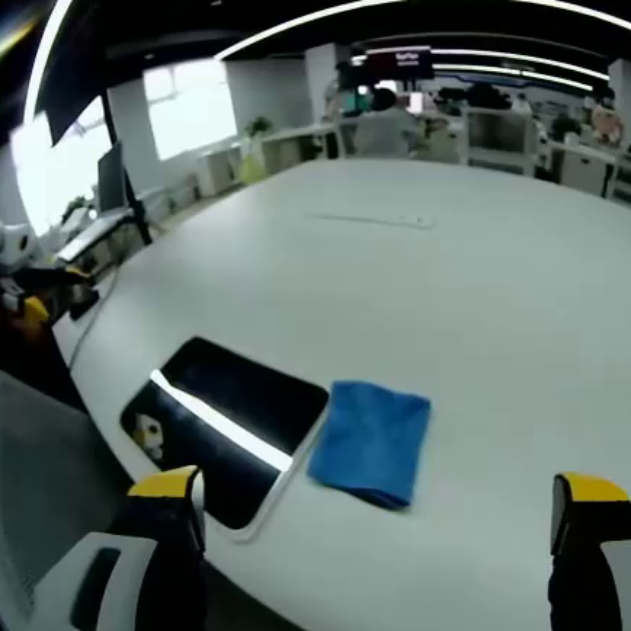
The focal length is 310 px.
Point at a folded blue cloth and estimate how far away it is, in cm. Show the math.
Pixel: (372, 441)
Opposite edges: (321, 431), (419, 456)
Span in pixels = sqrt((419 - 321)^2 + (456 - 431)^2) = 101 px
Physical span: about 8.2 cm
Distance from the camera = focal length * physical span / span in pixels = 310 * 8.2 / 101 = 25.2 cm
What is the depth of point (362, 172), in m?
0.91
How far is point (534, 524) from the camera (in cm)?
17.1
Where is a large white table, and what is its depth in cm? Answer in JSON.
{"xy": [508, 288], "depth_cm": 37.9}
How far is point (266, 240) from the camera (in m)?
0.56
